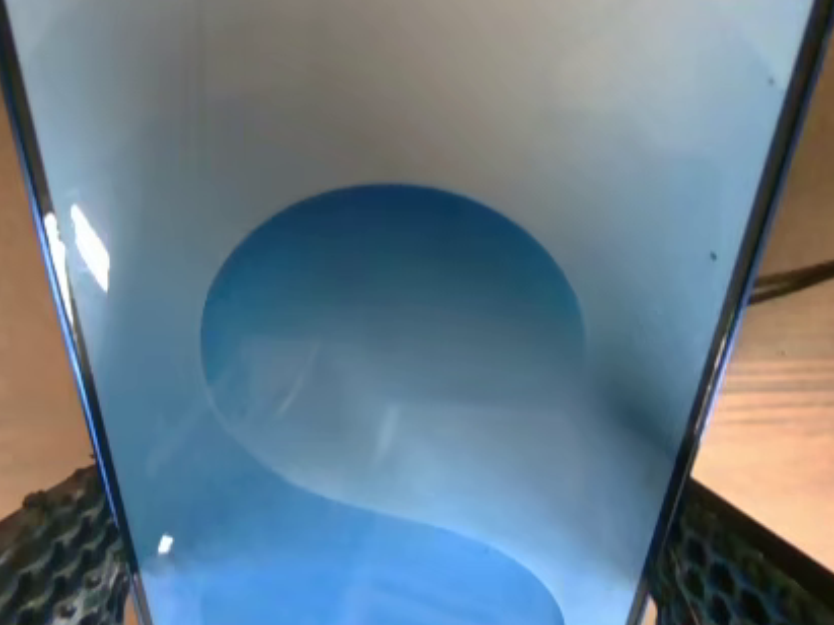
planar gripper move to the phone at (408,128) - Right by 0.1in, up by 2.2in.
